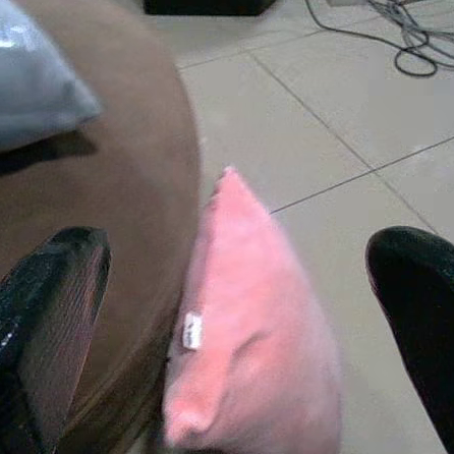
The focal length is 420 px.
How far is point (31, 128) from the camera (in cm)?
34.7
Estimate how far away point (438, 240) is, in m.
0.085
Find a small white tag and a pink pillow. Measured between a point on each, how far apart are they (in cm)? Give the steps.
Small white tag: at (192, 327), depth ≈ 37.1 cm
Pink pillow: at (251, 387), depth ≈ 36.7 cm
Offset in the image plane ≈ 7.3 cm
Depth offset = 37.1 - 36.7 = 0.4 cm
Total distance = √(offset in the image plane² + depth offset²) = √(7.3² + 0.4²) = 7.3 cm
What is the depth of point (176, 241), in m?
0.404
